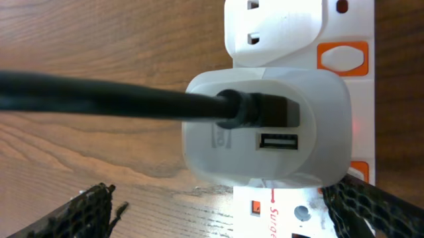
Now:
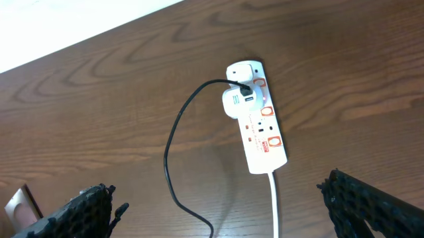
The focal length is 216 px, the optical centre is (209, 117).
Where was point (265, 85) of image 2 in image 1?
[365, 73]
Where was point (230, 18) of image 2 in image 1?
out of view
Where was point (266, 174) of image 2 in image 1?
out of view
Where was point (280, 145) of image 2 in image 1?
out of view
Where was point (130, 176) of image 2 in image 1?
[44, 191]
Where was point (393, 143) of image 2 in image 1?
out of view
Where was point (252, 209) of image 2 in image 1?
out of view
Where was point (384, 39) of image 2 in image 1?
out of view
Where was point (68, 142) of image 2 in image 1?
out of view
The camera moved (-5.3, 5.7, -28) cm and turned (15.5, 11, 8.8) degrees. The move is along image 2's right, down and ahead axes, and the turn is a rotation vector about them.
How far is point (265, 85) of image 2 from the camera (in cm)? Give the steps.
In image 1: (365, 73)
Lens distortion: small
With the camera's turn undone = (365, 73) rotated by (-15.5, -11, -8.8) degrees = (303, 116)
Shift in x = 303 - 265 = 38 px
Pixels from centre = 303 - 209 = 94 px
Depth = (focal length · move right - pixels from centre · move ahead) / shift = (216 · (-5.3) - 94 · (-28)) / 38 = (-1144.8 - (-2632)) / 38 = 1487.2 / 38 = 39.1 cm
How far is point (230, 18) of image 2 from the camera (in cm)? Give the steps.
In image 1: out of view, so can't triangulate
Depth ≈ 46.3 cm
